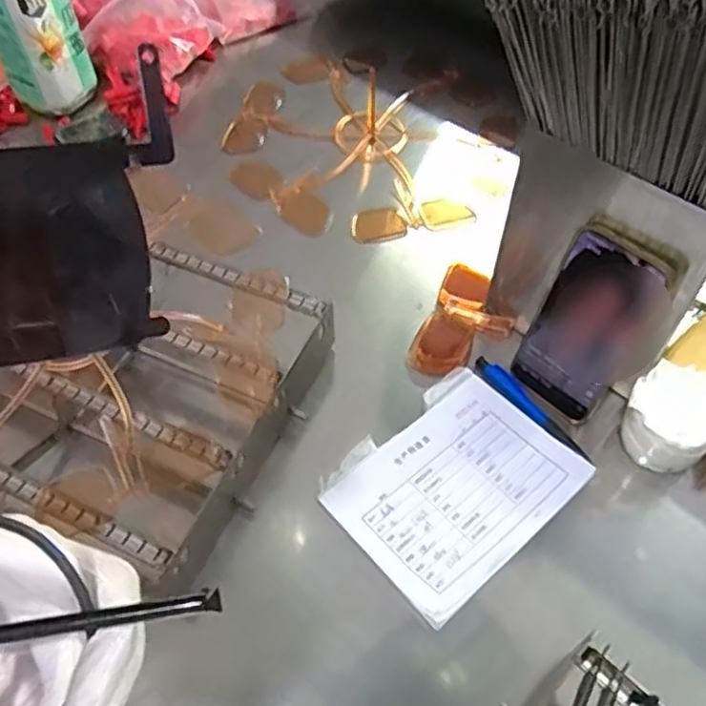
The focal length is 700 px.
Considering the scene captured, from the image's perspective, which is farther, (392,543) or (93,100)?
(93,100)

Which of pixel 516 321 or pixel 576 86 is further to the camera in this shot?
pixel 516 321

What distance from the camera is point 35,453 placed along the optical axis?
1.746 feet

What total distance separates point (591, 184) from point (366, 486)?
0.988ft

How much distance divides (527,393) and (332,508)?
193 millimetres

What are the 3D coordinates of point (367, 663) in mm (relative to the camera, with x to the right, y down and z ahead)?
(22, 462, 1047)

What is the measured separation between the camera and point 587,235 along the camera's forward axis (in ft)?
1.665

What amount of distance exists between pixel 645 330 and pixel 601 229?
0.080 metres

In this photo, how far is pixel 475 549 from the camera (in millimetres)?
507

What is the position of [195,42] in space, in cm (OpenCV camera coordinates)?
(-19.0, -37.4, 84.9)

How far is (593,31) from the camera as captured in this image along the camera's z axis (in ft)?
1.302

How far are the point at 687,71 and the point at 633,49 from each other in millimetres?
32

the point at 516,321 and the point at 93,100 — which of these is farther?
the point at 93,100

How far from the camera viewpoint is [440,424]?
0.572m

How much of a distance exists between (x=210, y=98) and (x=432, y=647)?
832 millimetres

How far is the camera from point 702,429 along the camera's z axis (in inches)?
20.16

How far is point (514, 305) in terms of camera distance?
63.9 centimetres

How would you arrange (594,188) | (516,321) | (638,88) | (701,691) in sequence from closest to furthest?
(638,88)
(701,691)
(594,188)
(516,321)

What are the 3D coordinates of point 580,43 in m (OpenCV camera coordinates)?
(0.132, -0.179, 0.407)

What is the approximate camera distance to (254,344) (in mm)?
536

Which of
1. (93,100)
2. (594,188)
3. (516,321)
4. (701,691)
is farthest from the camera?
(93,100)

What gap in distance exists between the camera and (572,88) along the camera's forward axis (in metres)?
0.438

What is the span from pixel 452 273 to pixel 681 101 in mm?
303
